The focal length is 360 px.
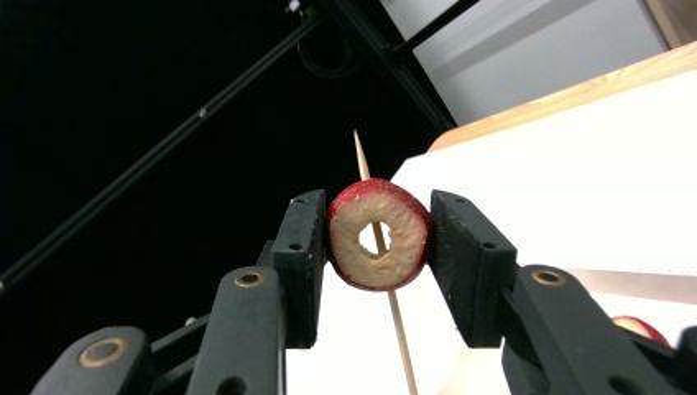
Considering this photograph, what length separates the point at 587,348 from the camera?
4.9cm

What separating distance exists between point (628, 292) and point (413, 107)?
1.411 metres

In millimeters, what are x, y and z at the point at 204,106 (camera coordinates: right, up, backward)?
(-483, 306, -1203)

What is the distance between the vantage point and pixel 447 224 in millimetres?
84

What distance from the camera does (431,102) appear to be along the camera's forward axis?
5.124 feet

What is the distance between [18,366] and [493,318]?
1.328 metres

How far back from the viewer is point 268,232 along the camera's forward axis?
4.238ft

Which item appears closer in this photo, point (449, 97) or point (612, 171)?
point (612, 171)

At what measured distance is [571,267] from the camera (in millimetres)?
224

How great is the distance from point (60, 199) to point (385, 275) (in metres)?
1.242

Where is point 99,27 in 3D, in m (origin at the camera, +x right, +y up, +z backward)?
(-0.761, 0.520, -1.086)

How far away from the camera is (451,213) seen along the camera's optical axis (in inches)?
3.26

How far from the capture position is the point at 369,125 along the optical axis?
152.8 centimetres

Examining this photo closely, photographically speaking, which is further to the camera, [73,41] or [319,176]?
[319,176]

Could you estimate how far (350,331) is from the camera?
0.377 meters

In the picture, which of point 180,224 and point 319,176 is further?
point 319,176

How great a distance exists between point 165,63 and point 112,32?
0.164 metres

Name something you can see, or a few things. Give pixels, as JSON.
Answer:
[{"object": "skewer", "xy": [359, 152]}]
